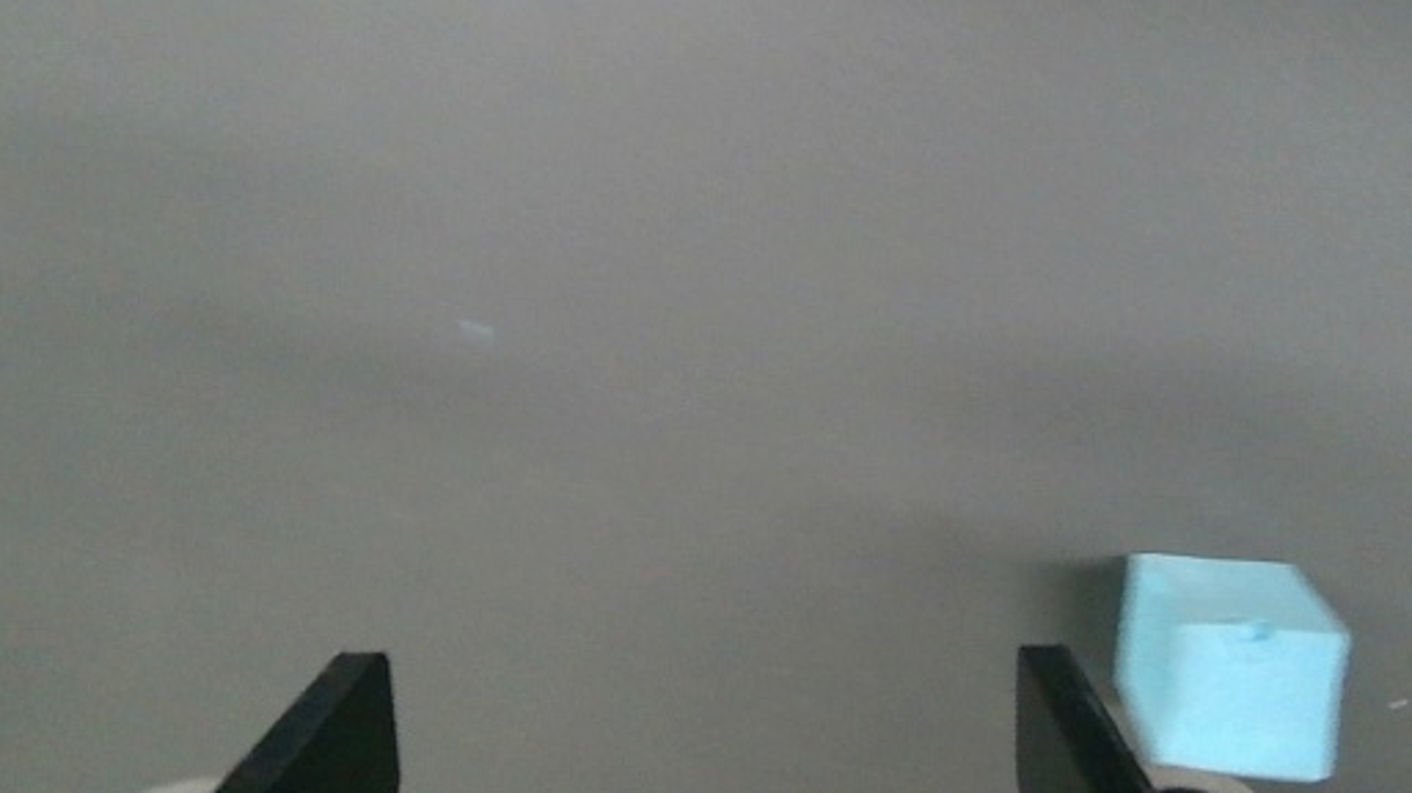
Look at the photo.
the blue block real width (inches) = 3.3
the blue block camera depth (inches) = 14.4
